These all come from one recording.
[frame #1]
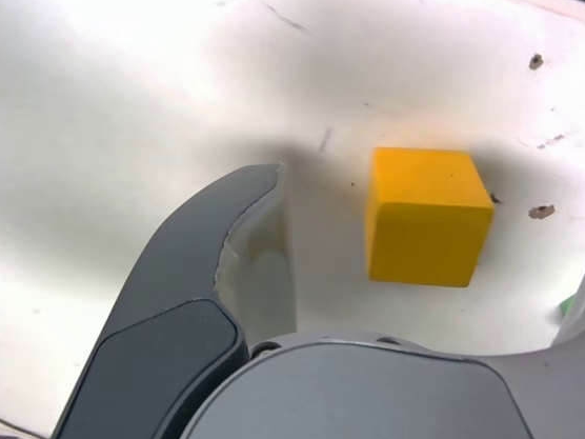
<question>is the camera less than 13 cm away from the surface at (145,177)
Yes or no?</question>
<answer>No</answer>
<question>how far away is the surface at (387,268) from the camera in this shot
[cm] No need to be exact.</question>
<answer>It's 16 cm away.</answer>
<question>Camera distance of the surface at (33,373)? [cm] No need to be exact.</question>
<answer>Somewhere near 33 cm.</answer>
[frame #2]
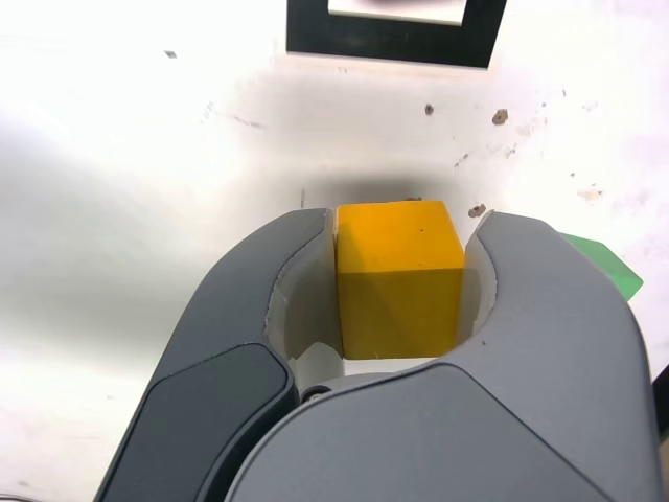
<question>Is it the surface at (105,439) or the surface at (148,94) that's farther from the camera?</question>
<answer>I'd go with the surface at (105,439).</answer>
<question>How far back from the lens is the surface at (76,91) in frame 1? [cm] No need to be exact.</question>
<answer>Somewhere near 17 cm.</answer>
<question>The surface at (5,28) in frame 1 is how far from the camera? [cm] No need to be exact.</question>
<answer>Maybe 16 cm.</answer>
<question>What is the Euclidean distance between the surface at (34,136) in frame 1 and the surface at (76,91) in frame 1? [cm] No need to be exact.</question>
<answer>Around 4 cm.</answer>
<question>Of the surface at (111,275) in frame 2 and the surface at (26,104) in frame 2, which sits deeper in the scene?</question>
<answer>The surface at (111,275) in frame 2 is further.</answer>
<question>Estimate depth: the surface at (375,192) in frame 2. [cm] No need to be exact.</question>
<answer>I'd say 23 cm.</answer>
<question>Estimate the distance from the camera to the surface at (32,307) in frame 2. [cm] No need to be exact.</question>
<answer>Its depth is about 27 cm.</answer>
